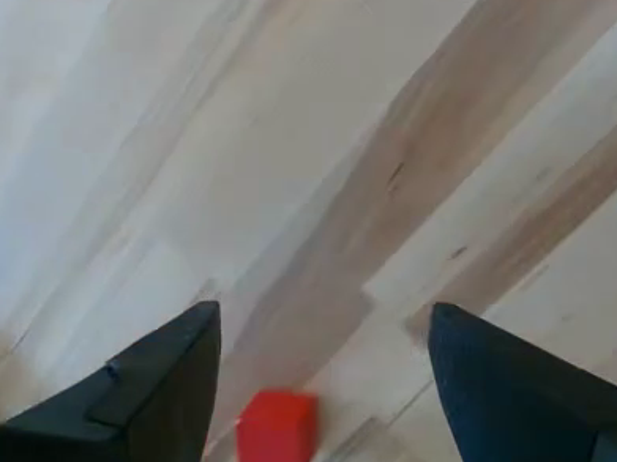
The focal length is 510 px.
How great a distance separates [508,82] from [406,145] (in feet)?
0.15

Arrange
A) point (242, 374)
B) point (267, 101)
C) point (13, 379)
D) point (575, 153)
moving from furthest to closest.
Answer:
point (13, 379), point (242, 374), point (267, 101), point (575, 153)

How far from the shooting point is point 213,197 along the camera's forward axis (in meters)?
0.23

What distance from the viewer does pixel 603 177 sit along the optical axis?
192 mm

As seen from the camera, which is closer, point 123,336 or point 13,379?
point 123,336

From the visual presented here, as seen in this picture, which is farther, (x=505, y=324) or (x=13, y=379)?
(x=13, y=379)

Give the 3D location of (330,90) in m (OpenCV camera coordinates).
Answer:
(0.009, -0.057, 0.208)

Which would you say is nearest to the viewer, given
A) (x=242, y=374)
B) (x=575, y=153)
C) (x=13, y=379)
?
(x=575, y=153)

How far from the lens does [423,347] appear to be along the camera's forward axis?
21.5cm

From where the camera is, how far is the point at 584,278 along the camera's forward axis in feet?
0.64

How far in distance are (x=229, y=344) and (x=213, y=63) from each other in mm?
128

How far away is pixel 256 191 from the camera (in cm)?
22.4

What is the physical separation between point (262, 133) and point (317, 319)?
85 mm

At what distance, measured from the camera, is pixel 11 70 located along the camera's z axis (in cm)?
24.8

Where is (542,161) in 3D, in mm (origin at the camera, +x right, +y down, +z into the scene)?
(86, -26, 192)

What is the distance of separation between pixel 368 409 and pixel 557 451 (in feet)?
0.55

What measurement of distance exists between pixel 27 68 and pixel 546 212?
24.4 centimetres

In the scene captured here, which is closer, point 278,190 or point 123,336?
point 278,190

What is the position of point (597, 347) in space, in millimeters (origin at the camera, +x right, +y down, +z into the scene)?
(110, 45, 197)

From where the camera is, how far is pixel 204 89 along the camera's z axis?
223 mm

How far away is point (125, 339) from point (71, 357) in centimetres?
3.7

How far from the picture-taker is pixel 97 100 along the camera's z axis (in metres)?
0.24

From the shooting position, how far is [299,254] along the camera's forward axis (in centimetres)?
22.4
